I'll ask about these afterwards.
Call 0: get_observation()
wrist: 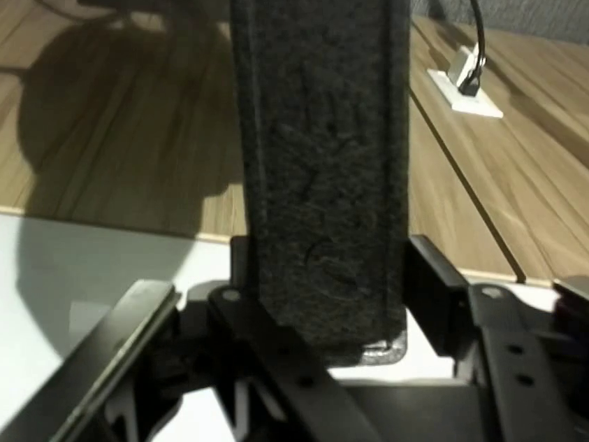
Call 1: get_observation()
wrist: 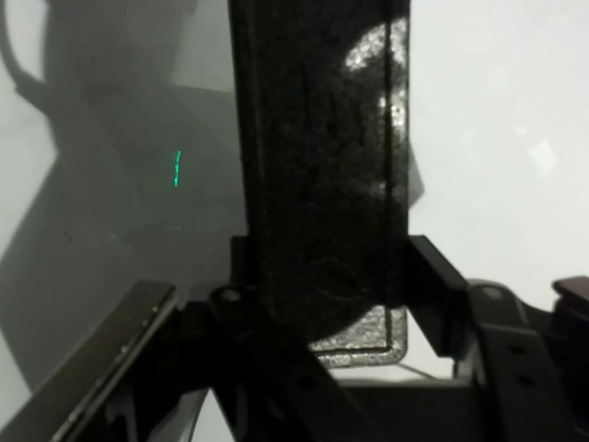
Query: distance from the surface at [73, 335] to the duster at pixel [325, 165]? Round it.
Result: approximately 13 cm
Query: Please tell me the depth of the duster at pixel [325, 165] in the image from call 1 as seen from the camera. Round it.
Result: approximately 15 cm
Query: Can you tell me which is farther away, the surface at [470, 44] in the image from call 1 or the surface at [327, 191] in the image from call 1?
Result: the surface at [470, 44] in the image from call 1
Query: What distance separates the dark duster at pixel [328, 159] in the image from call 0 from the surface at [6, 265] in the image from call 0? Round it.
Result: approximately 32 cm
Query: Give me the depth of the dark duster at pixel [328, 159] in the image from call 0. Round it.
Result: approximately 15 cm
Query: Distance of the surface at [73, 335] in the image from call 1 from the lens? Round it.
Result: approximately 20 cm
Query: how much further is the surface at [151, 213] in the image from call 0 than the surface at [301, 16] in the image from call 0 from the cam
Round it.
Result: approximately 31 cm
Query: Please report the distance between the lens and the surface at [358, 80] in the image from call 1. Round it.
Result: approximately 15 cm
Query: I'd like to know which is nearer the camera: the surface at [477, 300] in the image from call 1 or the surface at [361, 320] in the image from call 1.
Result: the surface at [477, 300] in the image from call 1
